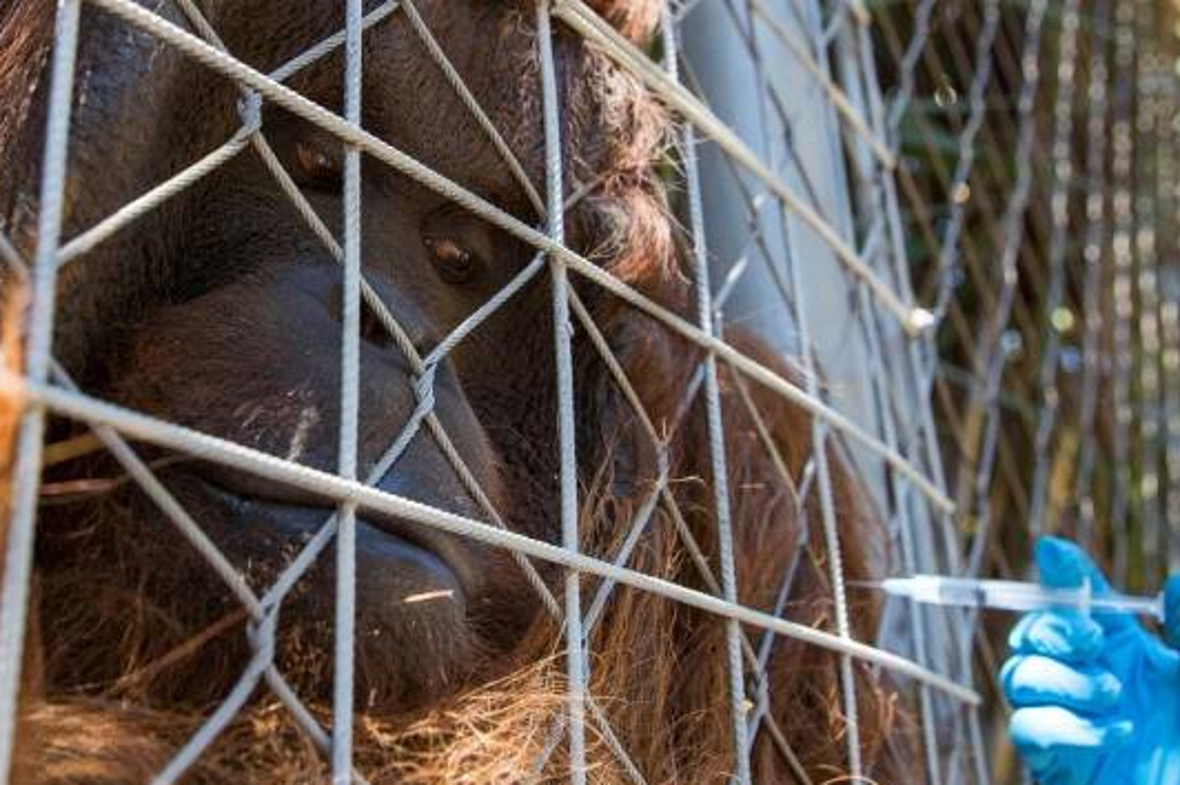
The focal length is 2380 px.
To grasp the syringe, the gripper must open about 1.1 centimetres.
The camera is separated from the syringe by 88.1 centimetres.
